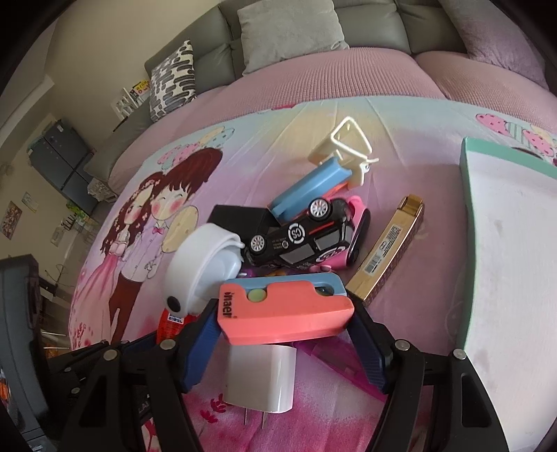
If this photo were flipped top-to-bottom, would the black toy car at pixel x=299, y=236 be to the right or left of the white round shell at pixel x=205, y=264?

right

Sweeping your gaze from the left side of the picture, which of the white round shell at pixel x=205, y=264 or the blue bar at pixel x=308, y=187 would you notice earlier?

the white round shell

